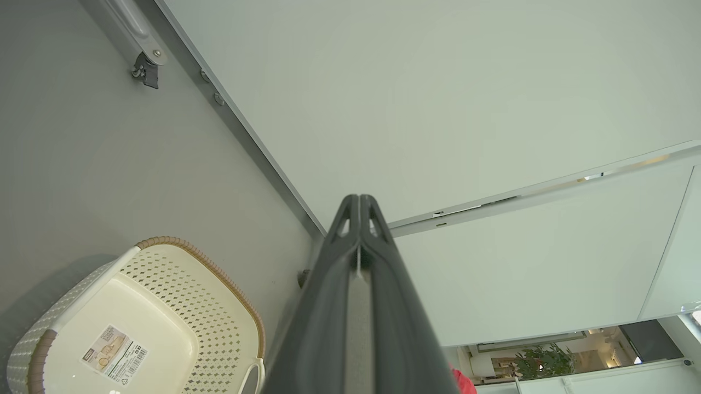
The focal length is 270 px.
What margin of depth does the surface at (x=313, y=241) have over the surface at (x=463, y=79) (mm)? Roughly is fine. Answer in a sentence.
It's 411 millimeters farther away.
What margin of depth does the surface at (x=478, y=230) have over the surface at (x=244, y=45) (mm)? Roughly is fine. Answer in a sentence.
It's 294 millimeters farther away.
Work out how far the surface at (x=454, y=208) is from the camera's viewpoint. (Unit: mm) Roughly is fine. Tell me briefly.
Approximately 878 millimeters.
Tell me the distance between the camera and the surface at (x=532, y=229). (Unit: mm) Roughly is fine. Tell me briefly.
Approximately 885 millimeters.
